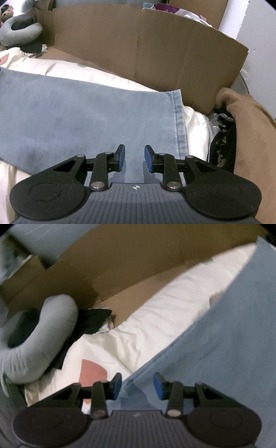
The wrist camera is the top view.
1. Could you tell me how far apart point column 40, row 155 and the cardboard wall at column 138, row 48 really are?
312 mm
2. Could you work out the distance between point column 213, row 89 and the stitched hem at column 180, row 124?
114 mm
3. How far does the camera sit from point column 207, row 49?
201 mm
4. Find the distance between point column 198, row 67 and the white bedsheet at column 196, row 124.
123 mm
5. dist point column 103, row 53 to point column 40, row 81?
208 mm
